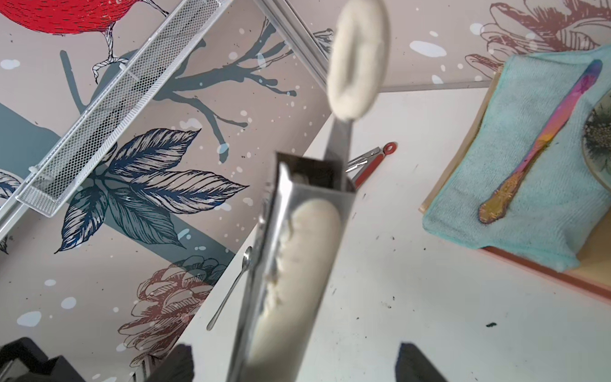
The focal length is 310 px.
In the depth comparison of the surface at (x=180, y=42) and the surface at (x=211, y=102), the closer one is the surface at (x=180, y=42).
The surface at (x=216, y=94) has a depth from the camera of 639 mm.
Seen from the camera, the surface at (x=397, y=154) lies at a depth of 516 mm.
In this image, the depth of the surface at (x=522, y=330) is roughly 293 mm.
